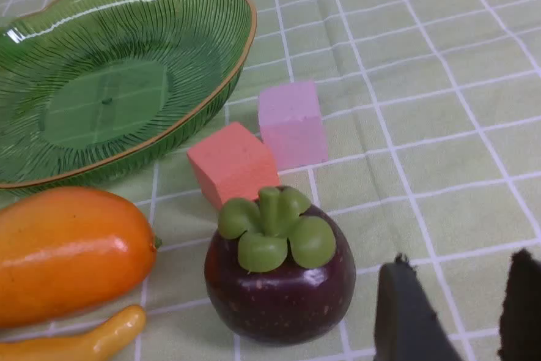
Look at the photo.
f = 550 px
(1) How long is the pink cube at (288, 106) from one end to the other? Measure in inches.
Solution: 1.9
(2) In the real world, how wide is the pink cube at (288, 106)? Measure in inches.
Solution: 1.4
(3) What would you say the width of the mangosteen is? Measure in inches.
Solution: 2.4
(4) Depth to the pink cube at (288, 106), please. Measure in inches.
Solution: 12.4
